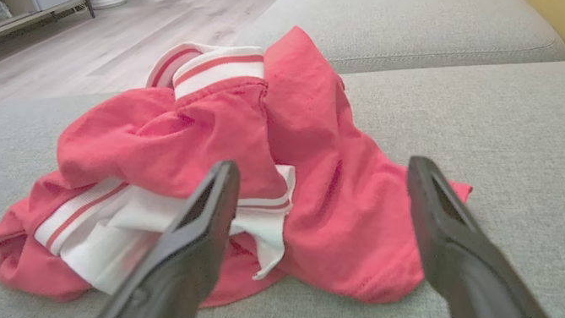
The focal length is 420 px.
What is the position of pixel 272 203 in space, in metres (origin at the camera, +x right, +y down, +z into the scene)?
(-0.005, 0.021, 0.203)

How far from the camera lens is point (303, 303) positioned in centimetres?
20.9

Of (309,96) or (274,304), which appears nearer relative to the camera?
(274,304)

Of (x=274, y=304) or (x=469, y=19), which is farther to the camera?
(x=469, y=19)

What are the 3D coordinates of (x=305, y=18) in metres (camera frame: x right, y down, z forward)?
(0.041, -0.250, 0.728)

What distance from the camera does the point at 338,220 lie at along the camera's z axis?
210 mm

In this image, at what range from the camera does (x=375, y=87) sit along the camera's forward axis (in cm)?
40.2

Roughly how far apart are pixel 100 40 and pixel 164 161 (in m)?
2.450

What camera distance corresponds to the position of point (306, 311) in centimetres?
20.6

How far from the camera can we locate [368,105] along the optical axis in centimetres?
36.8

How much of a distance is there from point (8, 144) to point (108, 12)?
3.003 meters

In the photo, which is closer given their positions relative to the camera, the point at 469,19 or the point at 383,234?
the point at 383,234

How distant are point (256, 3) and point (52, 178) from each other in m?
2.600

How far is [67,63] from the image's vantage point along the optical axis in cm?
206.1

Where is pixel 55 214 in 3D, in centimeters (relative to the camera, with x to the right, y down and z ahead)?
(-12.2, 3.0, 23.6)

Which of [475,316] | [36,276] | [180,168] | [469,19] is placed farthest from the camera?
[469,19]

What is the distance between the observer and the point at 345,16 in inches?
27.42

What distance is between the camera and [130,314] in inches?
3.22

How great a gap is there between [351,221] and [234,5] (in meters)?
2.704

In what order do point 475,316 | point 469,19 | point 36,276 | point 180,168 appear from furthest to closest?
point 469,19 → point 36,276 → point 180,168 → point 475,316

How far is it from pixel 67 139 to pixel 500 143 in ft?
0.911

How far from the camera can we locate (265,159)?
0.645ft

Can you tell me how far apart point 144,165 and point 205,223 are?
0.114m
